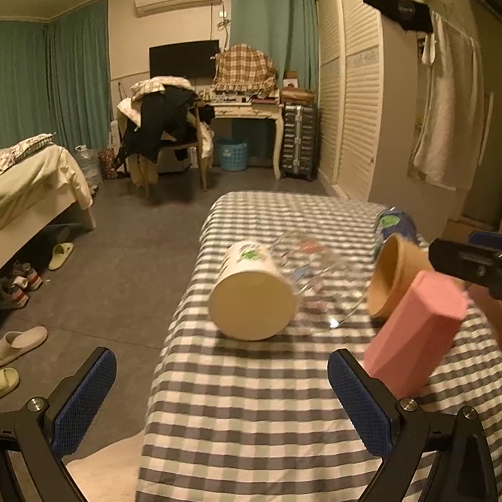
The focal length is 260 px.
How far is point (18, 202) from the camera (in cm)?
84.3
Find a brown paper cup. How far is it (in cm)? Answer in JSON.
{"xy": [401, 259], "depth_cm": 18.3}
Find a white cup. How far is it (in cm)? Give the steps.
Pixel: (253, 303)
Edge pixels: (209, 315), (280, 273)
Size in the image = √((280 - 209)² + (315 - 273)²) = 82 px
Real size ≈ 6.6 cm
Distance = focal length · real size / size in the image = 260 · 6.6 / 82 = 20.9 cm
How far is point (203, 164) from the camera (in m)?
1.76
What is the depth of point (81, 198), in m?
1.29
